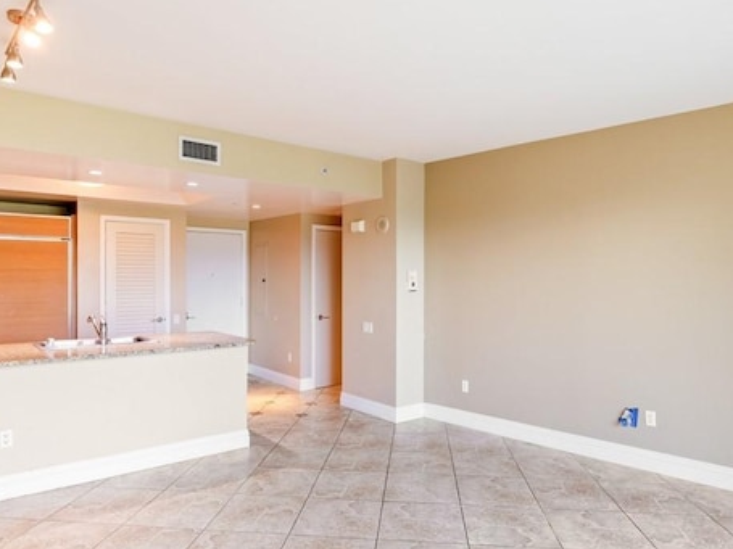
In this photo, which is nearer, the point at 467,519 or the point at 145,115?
the point at 467,519

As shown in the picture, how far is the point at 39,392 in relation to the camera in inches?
136

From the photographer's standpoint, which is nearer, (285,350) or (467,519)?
(467,519)

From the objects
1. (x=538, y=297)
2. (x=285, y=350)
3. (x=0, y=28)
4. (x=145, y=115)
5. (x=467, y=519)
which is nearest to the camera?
(x=0, y=28)

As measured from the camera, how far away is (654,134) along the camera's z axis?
12.8 feet

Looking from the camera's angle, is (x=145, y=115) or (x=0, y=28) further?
(x=145, y=115)

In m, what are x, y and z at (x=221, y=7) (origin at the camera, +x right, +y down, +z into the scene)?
(-0.63, -1.17, 2.25)

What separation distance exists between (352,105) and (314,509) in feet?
8.62

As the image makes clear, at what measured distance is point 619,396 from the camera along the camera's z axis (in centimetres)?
411

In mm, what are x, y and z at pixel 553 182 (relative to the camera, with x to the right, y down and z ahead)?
(1595, -786, 4473)

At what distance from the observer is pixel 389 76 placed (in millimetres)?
3053

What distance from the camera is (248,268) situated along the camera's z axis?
7.42 meters

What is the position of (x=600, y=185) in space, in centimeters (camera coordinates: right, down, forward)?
(187, -71, 420)

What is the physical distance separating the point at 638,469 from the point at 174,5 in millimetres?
4255

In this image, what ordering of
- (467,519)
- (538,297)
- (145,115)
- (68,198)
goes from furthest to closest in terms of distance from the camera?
(68,198) > (538,297) > (145,115) > (467,519)

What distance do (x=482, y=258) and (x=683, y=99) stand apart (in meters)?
2.07

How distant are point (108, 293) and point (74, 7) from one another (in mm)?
3974

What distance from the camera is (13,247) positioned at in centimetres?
511

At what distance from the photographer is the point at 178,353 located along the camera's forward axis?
4071 mm

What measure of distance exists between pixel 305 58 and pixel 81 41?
1.11 m

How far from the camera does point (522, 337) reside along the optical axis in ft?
15.4

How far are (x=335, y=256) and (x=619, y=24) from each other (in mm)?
4821

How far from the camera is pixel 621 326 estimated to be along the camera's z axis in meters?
4.11
